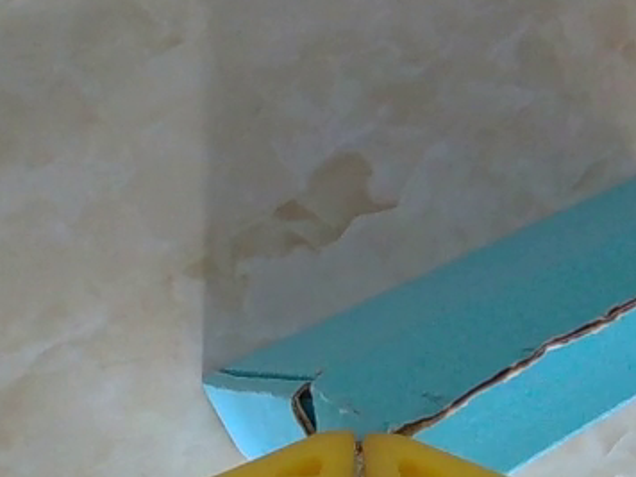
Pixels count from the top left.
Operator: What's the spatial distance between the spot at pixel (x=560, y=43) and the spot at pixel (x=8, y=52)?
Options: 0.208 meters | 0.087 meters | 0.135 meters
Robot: 0.208 meters
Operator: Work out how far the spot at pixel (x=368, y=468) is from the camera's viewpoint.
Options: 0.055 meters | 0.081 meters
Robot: 0.081 meters
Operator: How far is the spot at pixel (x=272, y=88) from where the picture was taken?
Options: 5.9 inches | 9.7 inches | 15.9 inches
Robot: 9.7 inches
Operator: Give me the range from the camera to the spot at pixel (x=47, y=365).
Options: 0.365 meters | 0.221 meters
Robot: 0.221 meters
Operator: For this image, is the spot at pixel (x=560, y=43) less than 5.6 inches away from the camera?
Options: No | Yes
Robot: No
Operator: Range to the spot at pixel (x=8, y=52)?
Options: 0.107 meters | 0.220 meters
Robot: 0.220 meters
